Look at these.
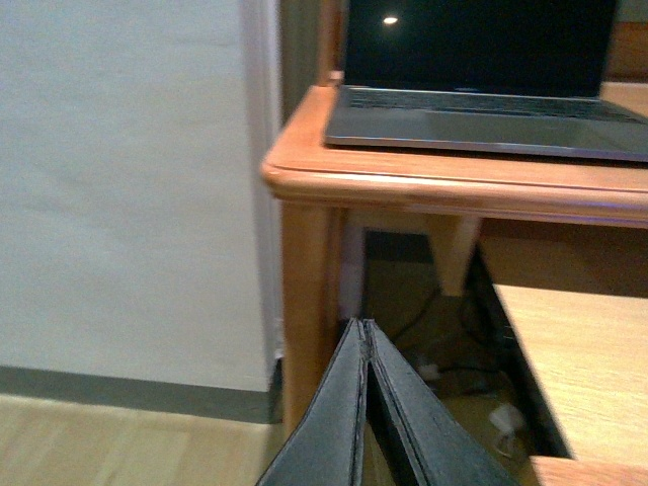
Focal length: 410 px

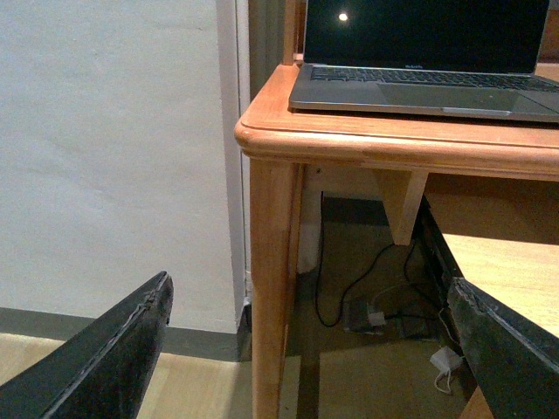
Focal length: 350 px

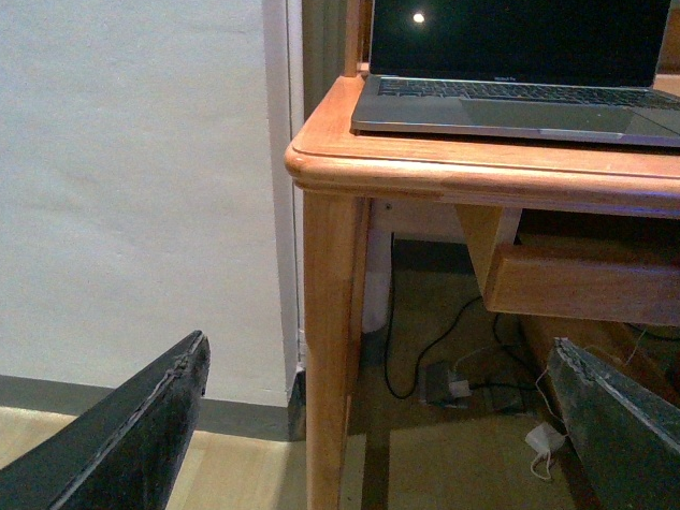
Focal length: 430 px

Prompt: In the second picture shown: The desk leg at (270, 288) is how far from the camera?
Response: around 37.7 centimetres

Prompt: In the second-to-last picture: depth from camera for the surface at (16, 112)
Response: around 61.5 centimetres

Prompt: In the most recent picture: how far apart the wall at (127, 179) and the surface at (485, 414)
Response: around 94.4 centimetres

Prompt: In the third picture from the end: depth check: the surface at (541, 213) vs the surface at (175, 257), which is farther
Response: the surface at (175, 257)

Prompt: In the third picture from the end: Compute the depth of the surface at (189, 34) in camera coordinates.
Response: around 52.1 centimetres

